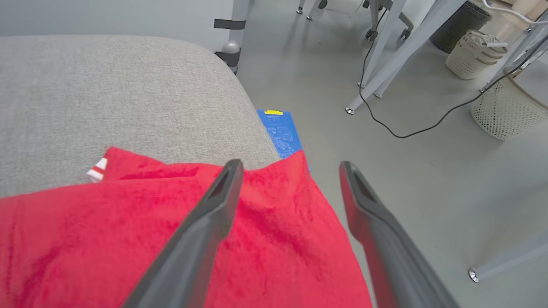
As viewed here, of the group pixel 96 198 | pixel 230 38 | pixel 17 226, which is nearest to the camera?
pixel 17 226

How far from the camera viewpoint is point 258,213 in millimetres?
195

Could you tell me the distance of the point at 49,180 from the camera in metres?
0.181

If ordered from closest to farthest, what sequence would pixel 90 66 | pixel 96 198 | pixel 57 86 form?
pixel 96 198 < pixel 57 86 < pixel 90 66

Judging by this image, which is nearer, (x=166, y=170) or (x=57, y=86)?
(x=166, y=170)

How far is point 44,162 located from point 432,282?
0.252 meters

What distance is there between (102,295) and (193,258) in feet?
0.388

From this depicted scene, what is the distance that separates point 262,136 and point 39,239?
0.211 meters

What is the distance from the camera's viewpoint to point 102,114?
0.230 metres

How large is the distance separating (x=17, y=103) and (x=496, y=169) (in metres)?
1.444

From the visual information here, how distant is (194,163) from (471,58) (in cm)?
182.5

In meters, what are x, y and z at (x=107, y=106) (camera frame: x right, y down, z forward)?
(-0.163, -0.047, 0.238)

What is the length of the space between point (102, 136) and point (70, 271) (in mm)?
120

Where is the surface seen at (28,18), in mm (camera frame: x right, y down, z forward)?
(-412, -228, 385)

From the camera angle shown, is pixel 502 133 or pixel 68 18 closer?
pixel 68 18

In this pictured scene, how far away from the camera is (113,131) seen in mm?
224

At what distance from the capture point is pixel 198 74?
1.073 feet

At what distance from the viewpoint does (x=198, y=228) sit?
2.91 inches

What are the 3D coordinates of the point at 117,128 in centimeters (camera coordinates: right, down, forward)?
(-14.6, -2.4, 22.7)

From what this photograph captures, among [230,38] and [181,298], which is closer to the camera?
[181,298]

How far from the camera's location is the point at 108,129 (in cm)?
22.3

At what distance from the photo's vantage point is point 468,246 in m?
0.739

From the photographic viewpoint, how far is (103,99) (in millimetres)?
241
